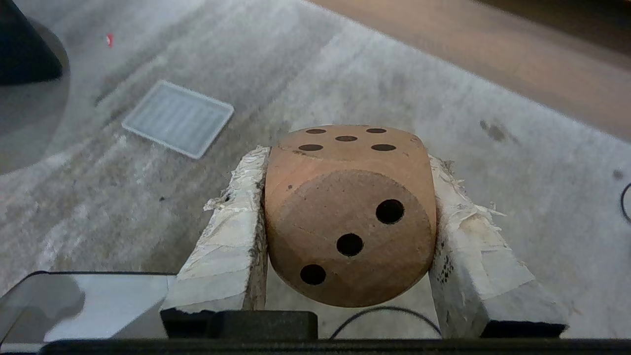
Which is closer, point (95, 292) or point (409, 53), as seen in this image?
point (95, 292)

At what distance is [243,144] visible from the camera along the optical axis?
2.725 ft

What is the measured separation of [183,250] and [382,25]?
887 mm

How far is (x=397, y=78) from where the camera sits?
2.990 ft

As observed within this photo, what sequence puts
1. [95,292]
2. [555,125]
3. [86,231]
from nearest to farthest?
[95,292], [86,231], [555,125]

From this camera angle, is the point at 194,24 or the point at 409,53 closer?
the point at 409,53

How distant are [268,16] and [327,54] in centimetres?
27.7

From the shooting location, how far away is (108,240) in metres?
0.736

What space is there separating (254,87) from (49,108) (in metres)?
0.613

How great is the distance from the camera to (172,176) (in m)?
0.803

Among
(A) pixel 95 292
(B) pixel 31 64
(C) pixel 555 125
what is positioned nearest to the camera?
(A) pixel 95 292

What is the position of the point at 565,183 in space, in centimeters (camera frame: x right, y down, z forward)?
(59.5, 1.2, 75.2)

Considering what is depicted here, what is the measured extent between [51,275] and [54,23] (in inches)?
43.04

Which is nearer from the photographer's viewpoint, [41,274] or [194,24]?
[41,274]

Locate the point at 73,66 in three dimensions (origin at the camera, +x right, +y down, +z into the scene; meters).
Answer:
(-0.778, -0.358, 1.005)

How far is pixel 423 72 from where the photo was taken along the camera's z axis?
36.09 inches

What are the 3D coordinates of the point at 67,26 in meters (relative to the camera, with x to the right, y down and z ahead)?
(-0.873, -0.532, 1.100)

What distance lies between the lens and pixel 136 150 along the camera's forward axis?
2.775 ft

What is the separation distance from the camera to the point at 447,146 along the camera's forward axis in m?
0.803

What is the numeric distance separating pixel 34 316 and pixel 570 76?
128.8 centimetres

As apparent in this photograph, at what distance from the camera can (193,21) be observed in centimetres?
107.3

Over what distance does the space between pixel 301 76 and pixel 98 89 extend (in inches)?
24.34

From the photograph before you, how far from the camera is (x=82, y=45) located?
3.446 ft
